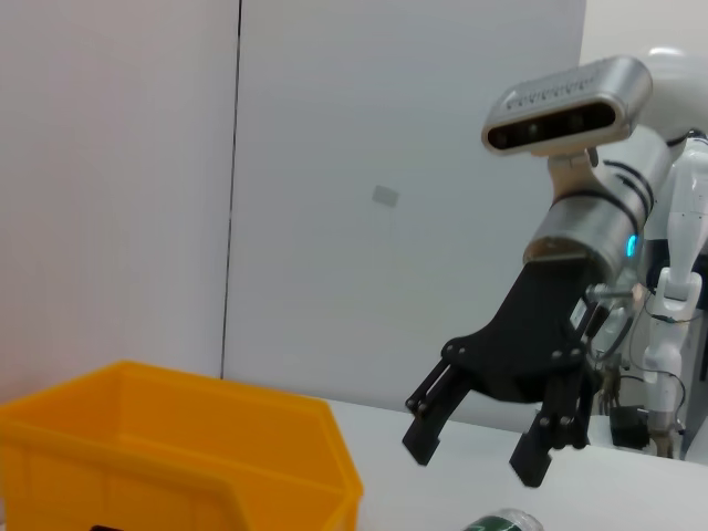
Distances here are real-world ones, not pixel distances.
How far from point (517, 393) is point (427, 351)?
1.434 ft

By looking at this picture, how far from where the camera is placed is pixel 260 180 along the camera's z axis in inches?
32.84

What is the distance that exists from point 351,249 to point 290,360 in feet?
0.536

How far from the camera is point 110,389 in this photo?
1.742 ft

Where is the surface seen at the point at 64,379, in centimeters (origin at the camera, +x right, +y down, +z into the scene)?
(-23.8, 9.4, 57.4)

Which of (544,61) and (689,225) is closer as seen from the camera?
(544,61)

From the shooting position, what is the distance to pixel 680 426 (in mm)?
1751

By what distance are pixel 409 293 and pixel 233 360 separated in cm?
24.7

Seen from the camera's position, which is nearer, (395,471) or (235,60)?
(395,471)

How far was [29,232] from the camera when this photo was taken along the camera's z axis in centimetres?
51.0

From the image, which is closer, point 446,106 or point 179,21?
point 179,21

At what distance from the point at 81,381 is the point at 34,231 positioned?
11.9cm

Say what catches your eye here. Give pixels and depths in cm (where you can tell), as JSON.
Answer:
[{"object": "desk", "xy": [443, 465], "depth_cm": 68.1}, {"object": "yellow bin", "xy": [167, 443], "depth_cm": 53.3}, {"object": "green-labelled bottle", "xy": [499, 521]}]

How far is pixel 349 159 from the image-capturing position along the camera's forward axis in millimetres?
807

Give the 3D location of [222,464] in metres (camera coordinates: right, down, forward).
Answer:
(-0.094, 0.150, 0.517)

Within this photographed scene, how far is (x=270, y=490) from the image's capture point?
0.504 meters

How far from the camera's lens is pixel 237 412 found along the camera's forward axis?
20.15 inches

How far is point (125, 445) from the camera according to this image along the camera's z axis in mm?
544
